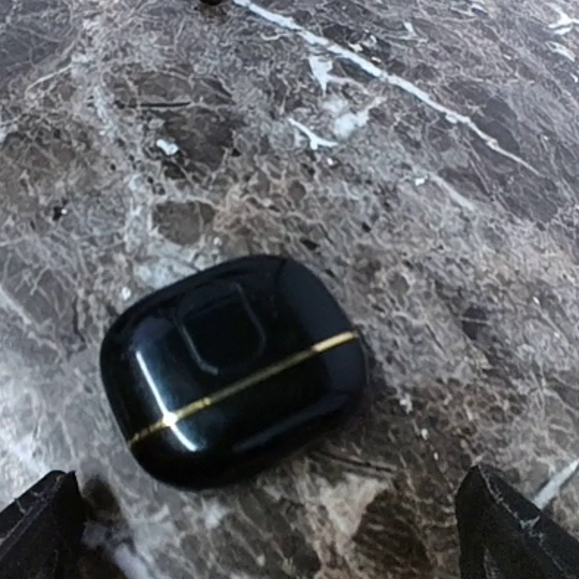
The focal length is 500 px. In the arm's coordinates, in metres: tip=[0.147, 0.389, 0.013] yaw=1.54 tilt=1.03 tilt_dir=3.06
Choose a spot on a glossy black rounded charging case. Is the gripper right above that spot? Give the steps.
Glossy black rounded charging case: pixel (234, 365)
Going straight down, the gripper lands at: (267, 507)
Error right in the image ≈ -0.008 m
Error up in the image ≈ 0.026 m
Image right, in the arm's axes = (cos(yaw), sin(yaw)) = (cos(1.54), sin(1.54)) = (0.031, 1.000)
Image up, in the arm's axes = (-sin(yaw), cos(yaw)) = (-1.000, 0.031)
Move = error right × image right + error up × image up = -0.008 × (0.031, 1.000) + 0.026 × (-1.000, 0.031) = (-0.026, -0.007) m
Target = tip + move = (0.147, 0.389) + (-0.026, -0.007) = (0.121, 0.382) m
Length of the move = √((-0.026)² + (-0.007)²) = 0.027 m
Lined up (within 0.02 m)? 0.027 ≥ 0.02, so no
